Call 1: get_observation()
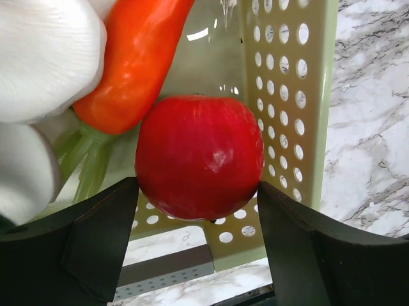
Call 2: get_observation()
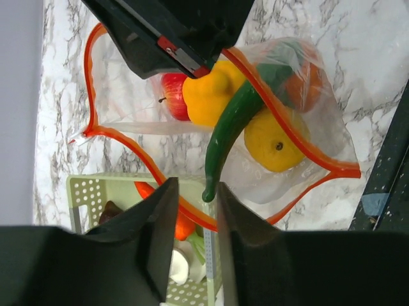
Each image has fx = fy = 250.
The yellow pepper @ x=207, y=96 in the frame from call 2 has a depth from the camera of 0.252 m.
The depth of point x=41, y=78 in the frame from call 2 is 0.594 m.
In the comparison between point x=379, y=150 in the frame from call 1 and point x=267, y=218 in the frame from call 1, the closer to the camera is point x=267, y=218 in the frame from call 1.
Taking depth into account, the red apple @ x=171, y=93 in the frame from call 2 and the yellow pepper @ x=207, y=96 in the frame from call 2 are 0.083 m apart.
